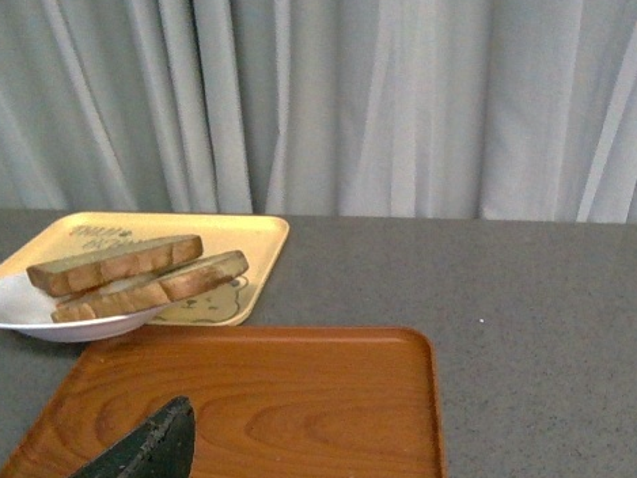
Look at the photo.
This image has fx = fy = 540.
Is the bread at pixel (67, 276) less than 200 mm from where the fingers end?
No
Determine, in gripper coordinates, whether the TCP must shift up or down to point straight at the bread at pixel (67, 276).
Down
